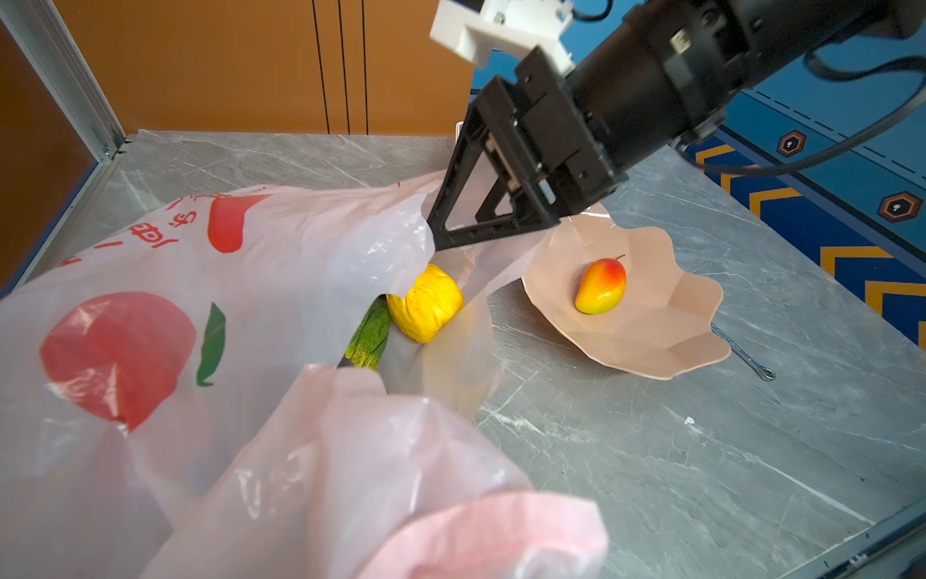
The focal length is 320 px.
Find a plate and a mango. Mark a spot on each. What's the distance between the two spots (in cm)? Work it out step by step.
Plate: pixel (690, 322), depth ≈ 39.5 cm
Mango: pixel (601, 285), depth ≈ 40.9 cm
Gap in the image plane ≈ 11.1 cm
Depth gap = 40.9 − 39.5 = 1.4 cm
Straight-line distance = √(gap in the image plane² + depth gap²) = √(11.1² + 1.4²) = 11.2 cm
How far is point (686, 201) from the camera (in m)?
0.661
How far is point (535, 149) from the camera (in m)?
0.146
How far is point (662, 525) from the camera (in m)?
0.284
